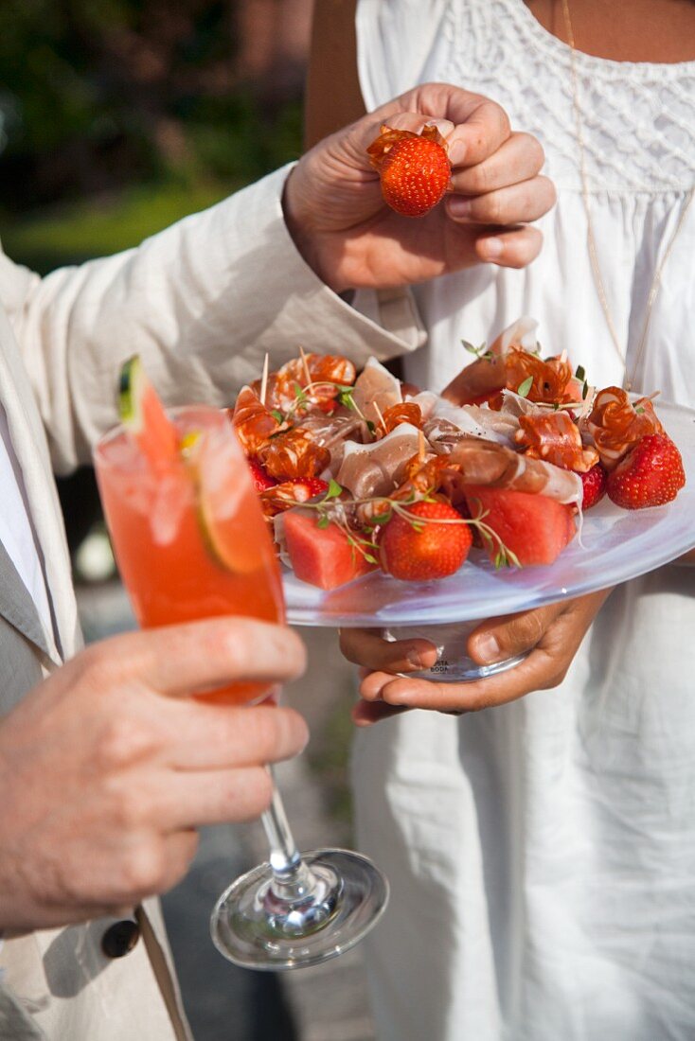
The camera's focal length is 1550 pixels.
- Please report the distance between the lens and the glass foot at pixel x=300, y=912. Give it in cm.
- It's about 64.1 cm away.
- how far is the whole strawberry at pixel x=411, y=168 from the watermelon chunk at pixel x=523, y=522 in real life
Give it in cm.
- Roughly 16.9 cm.
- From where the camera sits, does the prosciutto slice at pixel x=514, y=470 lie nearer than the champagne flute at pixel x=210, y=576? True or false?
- false
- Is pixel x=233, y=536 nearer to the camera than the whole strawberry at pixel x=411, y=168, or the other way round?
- Pixel x=233, y=536 is closer.
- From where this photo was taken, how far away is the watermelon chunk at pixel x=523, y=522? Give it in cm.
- It's about 60.8 cm away.
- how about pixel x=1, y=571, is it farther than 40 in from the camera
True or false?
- false
